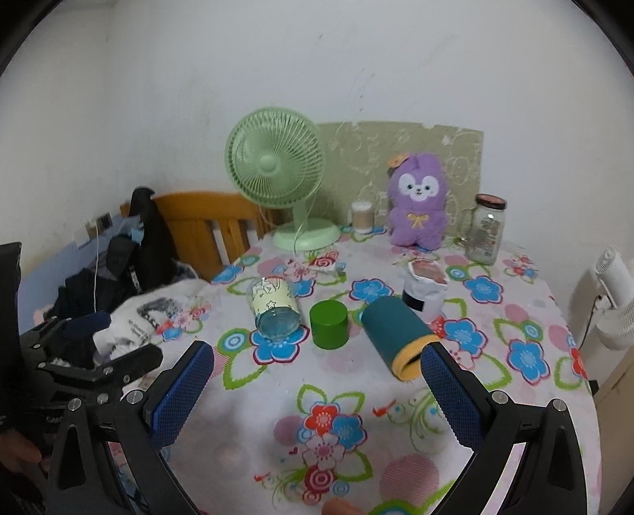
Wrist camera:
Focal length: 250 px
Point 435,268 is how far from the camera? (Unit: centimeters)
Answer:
33.5 centimeters
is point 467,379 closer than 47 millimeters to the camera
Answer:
no
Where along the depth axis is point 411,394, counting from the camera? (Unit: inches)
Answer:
9.3 inches
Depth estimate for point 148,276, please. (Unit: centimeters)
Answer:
80.8 centimeters
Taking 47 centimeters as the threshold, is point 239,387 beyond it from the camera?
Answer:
no
